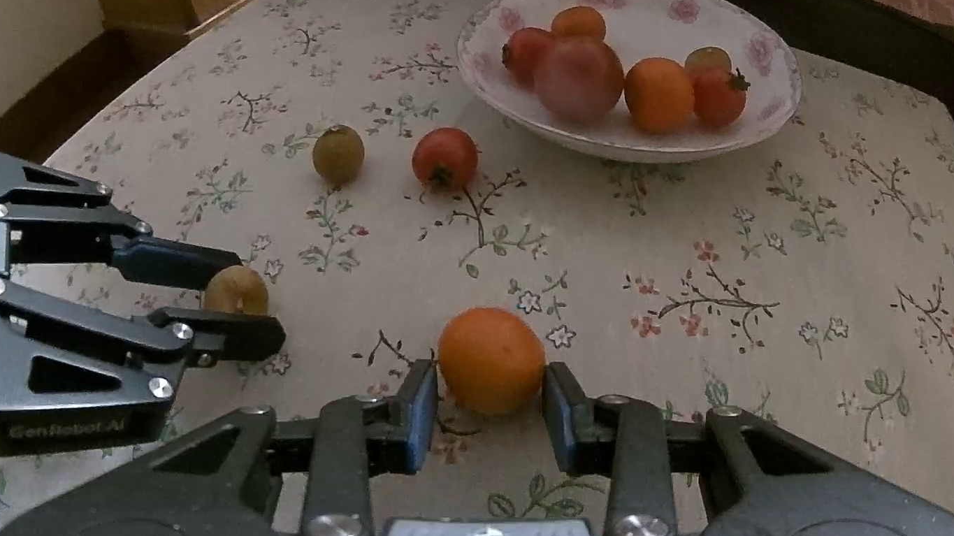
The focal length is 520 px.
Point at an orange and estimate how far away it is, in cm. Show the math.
Position in the image: (491, 360)
Edge pixels: (491, 307), (491, 417)
Size in the image = 417 - 307 = 110 px
Real size ≈ 3.0 cm
Depth = focal length × real size / size in the image = 520 × 3.0 / 110 = 14.2 cm
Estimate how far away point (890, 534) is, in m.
0.044
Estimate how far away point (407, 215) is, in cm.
22.5
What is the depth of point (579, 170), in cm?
23.5
